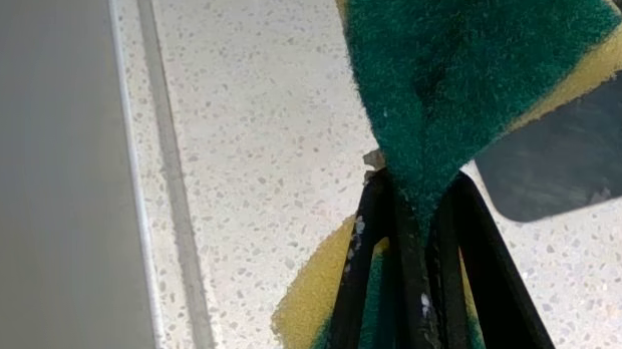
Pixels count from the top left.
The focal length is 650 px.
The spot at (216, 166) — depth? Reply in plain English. 14.6 inches.
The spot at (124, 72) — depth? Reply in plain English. 13.7 inches.
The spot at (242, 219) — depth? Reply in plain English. 13.9 inches.
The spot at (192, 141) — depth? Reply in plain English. 14.9 inches.
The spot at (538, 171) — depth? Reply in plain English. 24.1 inches.
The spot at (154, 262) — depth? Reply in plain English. 11.6 inches.
